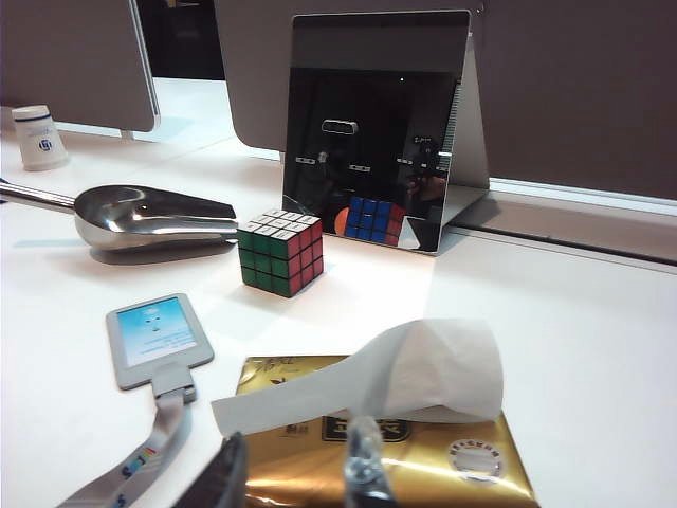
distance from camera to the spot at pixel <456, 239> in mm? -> around 529 mm
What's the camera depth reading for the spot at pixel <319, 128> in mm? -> around 536 mm
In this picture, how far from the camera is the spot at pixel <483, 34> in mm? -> around 576 mm
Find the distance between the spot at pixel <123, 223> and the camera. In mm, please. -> around 528 mm
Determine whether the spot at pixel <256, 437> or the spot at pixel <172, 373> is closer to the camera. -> the spot at pixel <256, 437>
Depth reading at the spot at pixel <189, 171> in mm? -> around 786 mm
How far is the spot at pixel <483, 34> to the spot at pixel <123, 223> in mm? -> around 470 mm
